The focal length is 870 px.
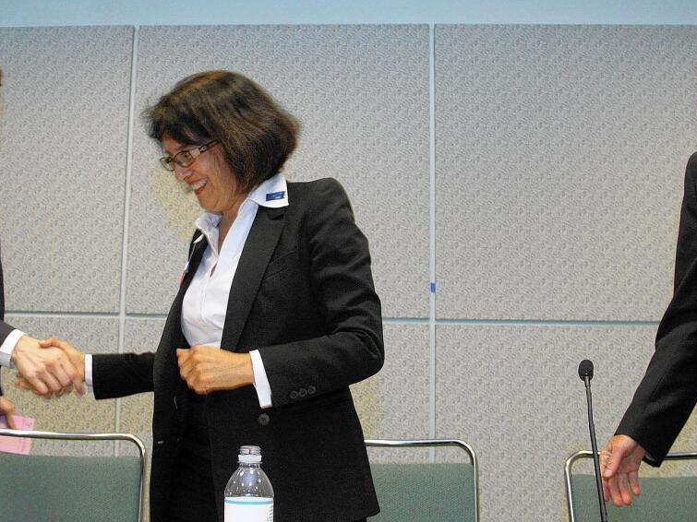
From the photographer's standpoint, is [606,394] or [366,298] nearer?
[366,298]

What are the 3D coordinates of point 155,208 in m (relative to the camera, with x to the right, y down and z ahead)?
(-0.74, -0.20, 3.34)

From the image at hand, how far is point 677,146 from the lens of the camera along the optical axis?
332cm

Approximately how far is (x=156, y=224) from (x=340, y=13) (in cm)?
113

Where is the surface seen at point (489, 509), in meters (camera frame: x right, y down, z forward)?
(0.51, 0.90, 3.16)

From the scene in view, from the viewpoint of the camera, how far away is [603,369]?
10.6 feet

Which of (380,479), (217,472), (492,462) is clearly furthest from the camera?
(492,462)

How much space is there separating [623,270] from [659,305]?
18cm

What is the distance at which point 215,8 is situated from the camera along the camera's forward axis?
3.56 m

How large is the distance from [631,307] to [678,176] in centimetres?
53

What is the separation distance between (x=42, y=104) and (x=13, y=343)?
1.61 meters

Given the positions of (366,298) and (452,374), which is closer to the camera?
(366,298)

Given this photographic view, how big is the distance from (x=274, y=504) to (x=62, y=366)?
0.70 m

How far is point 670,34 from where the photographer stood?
336 centimetres

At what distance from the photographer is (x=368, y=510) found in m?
1.74

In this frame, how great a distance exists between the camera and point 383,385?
324 cm

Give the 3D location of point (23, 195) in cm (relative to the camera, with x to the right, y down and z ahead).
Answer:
(-126, -25, 336)

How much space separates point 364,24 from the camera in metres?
3.44

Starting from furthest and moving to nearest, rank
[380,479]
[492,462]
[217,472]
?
[492,462]
[380,479]
[217,472]

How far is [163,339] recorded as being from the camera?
1867 mm

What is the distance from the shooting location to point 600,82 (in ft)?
11.0

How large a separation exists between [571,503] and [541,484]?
1159 millimetres

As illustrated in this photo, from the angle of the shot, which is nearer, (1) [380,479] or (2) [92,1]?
(1) [380,479]
